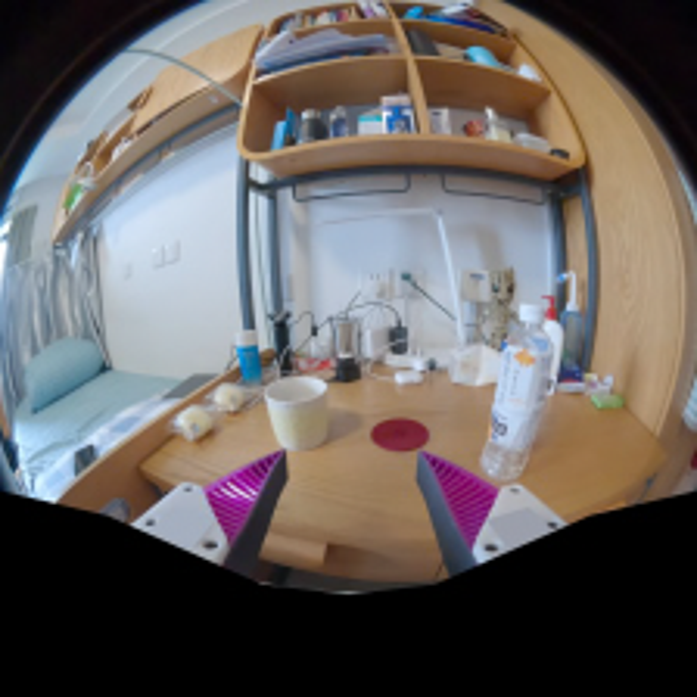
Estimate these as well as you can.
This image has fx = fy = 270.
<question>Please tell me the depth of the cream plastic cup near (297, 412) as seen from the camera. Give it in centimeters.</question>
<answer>It's roughly 34.2 centimeters from the lens.</answer>
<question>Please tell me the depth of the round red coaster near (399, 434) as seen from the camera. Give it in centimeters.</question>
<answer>It's roughly 39.3 centimeters from the lens.</answer>
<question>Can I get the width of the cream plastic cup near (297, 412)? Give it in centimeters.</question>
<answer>Around 8.1 centimeters across.</answer>
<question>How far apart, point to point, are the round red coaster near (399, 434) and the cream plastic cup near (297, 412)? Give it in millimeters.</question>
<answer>About 159 millimeters.</answer>
